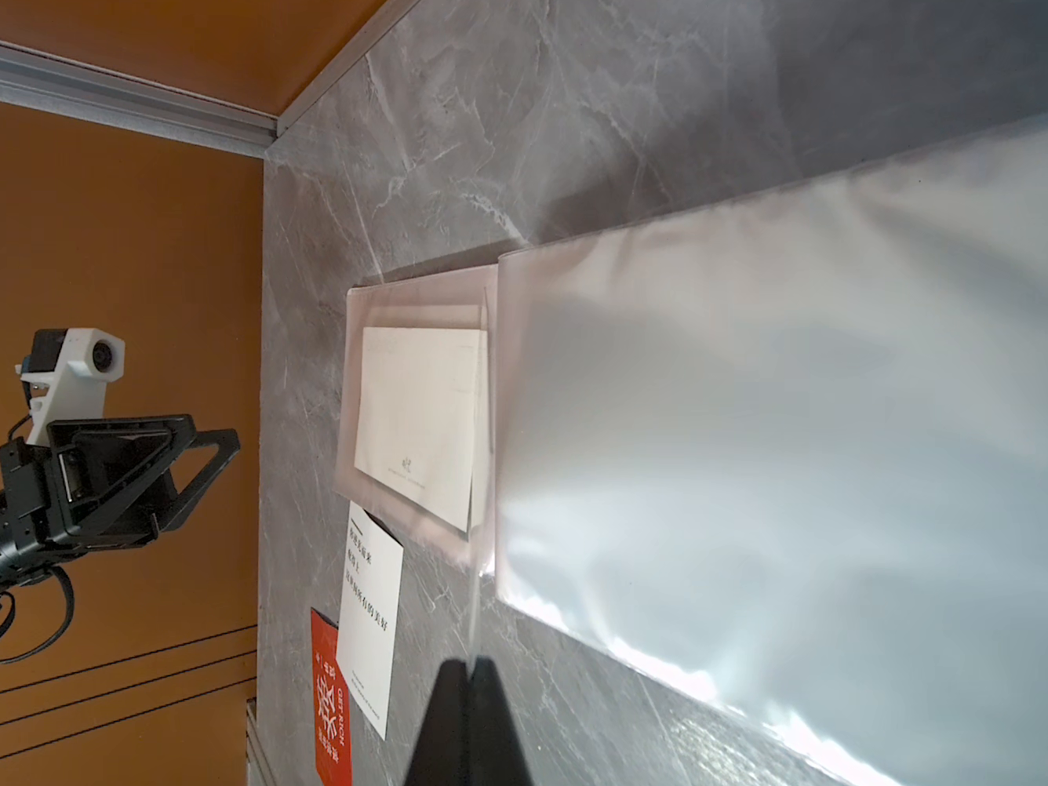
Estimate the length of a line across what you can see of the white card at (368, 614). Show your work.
Physical size ≈ 14.5 cm
Endpoints: (360, 709), (376, 523)
Size in pixels = √((376 − 360)² + (709 − 523)²) = 187 px
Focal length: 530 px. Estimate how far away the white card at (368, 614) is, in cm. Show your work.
Depth = focal length × physical size ÷ size in pixels = 530 × 14.5 ÷ 187 = 41.1 cm
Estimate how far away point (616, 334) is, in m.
0.186
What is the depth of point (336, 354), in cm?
46.1
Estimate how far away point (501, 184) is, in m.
0.271
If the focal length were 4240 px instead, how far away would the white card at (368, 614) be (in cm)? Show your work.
Depth = focal length × physical size ÷ size in pixels = 4240 × 14.5 ÷ 187 = 328.8 cm
